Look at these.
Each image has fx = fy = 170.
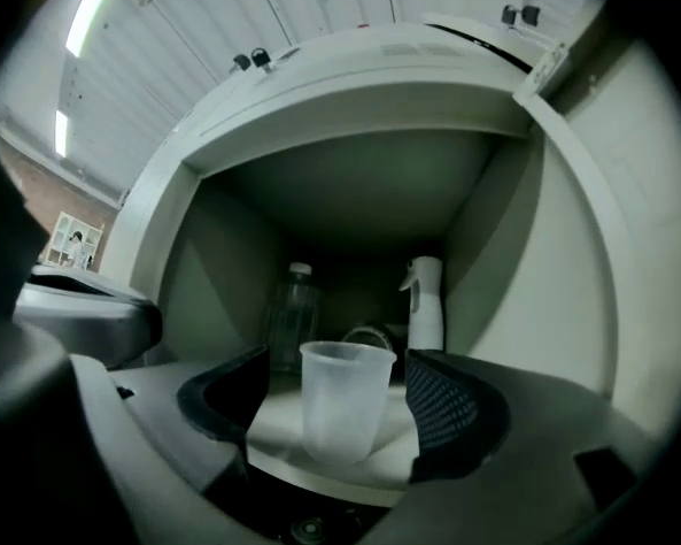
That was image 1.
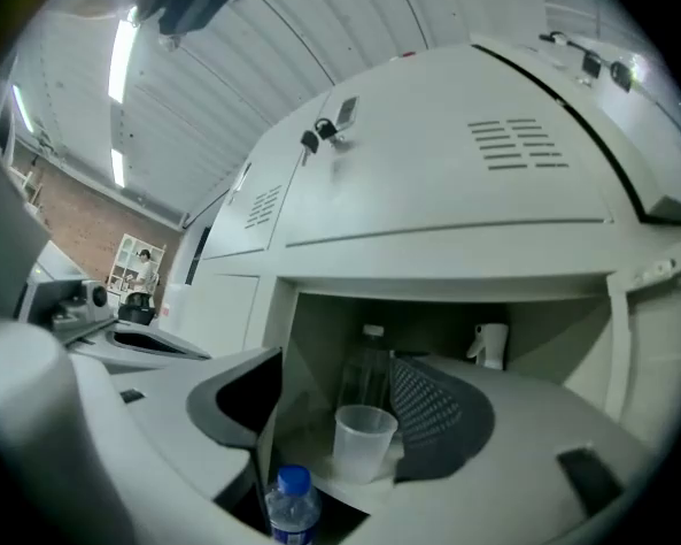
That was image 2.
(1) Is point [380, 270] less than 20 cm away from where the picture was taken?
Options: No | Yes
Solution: Yes
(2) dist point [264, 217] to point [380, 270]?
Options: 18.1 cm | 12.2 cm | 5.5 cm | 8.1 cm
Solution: 18.1 cm
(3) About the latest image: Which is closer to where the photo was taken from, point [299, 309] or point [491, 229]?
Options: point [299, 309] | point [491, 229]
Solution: point [491, 229]
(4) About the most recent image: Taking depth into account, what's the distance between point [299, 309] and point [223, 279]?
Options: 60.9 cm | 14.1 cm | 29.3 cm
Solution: 14.1 cm
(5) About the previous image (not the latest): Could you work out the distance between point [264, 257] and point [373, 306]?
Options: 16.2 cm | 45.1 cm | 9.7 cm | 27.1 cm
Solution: 27.1 cm
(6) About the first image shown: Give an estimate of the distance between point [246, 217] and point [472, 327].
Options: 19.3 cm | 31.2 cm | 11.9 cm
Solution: 31.2 cm
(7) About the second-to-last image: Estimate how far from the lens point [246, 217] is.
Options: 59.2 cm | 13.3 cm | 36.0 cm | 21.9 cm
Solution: 21.9 cm
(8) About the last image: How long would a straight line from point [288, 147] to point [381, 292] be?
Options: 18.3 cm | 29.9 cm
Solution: 29.9 cm
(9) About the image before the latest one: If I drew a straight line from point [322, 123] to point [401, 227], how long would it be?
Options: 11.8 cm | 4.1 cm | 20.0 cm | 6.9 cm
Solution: 20.0 cm
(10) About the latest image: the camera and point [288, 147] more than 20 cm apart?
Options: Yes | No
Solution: Yes
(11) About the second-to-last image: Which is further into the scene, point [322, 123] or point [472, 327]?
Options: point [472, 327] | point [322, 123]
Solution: point [472, 327]
